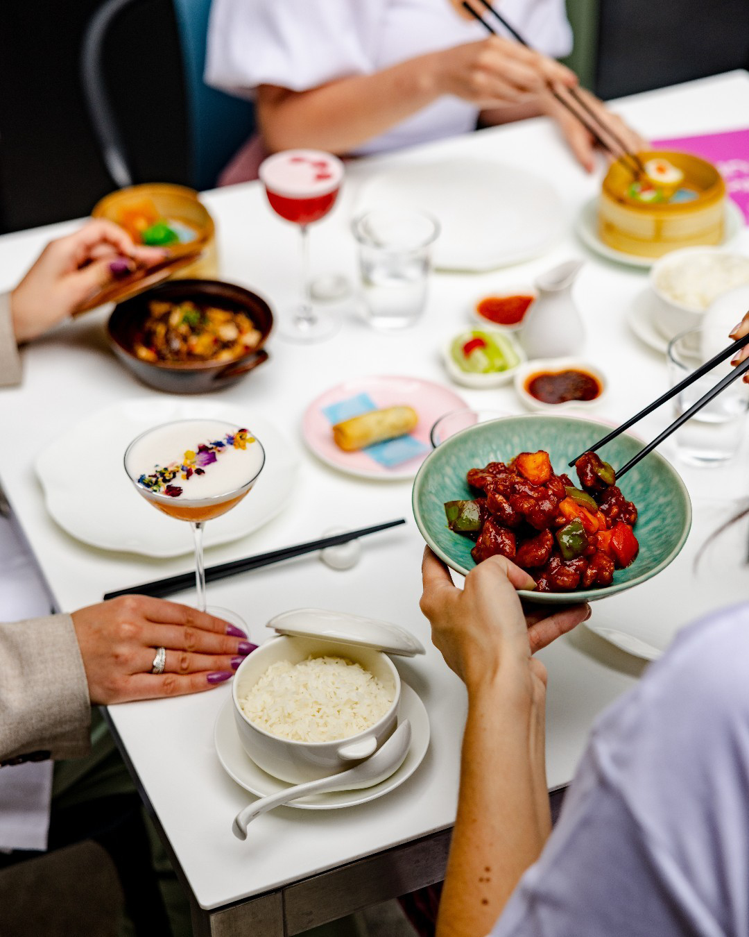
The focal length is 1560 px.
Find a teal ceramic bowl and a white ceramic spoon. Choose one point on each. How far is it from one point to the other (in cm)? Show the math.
Teal ceramic bowl: pixel (562, 448), depth: about 109.9 cm
White ceramic spoon: pixel (336, 781), depth: about 95.0 cm
Gap across the image: about 25.7 cm
Depth gap = 109.9 - 95.0 = 14.9 cm
Total distance = sqrt(gap across the image^2 + depth gap^2) = sqrt(25.7^2 + 14.9^2) = 29.7 cm
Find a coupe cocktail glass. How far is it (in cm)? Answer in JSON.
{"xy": [302, 208], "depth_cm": 136.2}
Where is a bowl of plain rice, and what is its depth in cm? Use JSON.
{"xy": [313, 706], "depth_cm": 98.9}
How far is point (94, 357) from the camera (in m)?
1.363
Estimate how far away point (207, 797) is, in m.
0.979
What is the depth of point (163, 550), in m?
1.136
